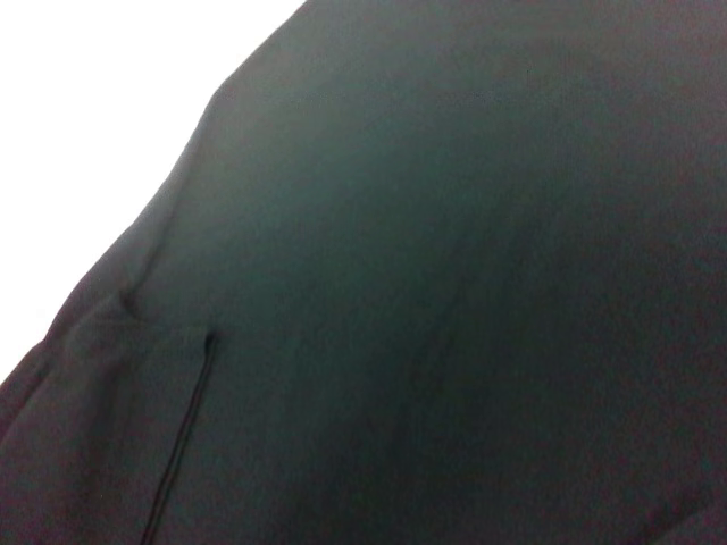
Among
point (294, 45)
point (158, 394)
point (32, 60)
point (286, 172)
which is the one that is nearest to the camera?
point (158, 394)

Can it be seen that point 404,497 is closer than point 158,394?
Yes

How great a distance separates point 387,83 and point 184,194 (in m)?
0.160

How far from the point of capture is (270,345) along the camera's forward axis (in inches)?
14.41

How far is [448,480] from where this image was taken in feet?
0.965

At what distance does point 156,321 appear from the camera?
0.397 metres

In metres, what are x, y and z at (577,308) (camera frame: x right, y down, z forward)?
(0.099, 0.016, 0.332)

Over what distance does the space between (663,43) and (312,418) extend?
1.041 ft

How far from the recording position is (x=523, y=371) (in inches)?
12.54

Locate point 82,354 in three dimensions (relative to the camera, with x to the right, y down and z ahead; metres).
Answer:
(-0.164, 0.046, 0.396)

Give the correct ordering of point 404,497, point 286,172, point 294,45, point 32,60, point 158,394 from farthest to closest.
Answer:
point 32,60
point 294,45
point 286,172
point 158,394
point 404,497

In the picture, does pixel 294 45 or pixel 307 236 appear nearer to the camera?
pixel 307 236

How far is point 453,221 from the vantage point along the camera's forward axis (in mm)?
387

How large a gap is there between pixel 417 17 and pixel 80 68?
30.7 centimetres

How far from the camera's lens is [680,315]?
1.034 ft

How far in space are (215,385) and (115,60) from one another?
37.7 cm

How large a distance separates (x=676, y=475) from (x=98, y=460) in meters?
0.267

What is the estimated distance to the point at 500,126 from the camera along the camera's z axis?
426 millimetres

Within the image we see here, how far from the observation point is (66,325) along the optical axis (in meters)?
0.415

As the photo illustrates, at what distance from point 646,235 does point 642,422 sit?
0.340 feet

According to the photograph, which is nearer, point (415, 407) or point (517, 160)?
point (415, 407)

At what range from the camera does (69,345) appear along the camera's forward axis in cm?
40.4

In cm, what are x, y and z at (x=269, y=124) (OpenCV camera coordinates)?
(-7.2, -10.7, 49.1)
